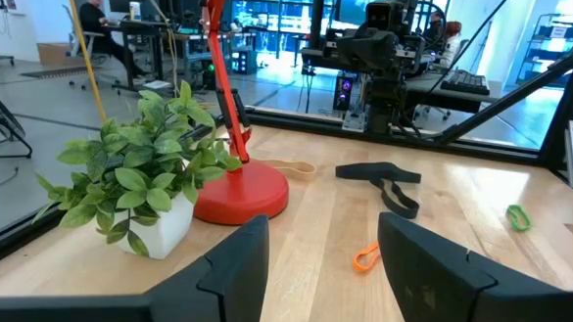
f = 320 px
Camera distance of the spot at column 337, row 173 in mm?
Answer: 539 millimeters.
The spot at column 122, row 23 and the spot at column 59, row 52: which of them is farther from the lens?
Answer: The spot at column 59, row 52.
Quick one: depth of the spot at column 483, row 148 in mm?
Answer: 703 millimeters.
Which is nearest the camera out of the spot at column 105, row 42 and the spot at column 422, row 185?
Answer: The spot at column 422, row 185.
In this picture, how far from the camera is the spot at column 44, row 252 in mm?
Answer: 329 millimeters.
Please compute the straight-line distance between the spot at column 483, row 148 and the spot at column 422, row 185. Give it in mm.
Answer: 277 millimeters.
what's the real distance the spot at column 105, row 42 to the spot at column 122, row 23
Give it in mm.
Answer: 530 millimeters.
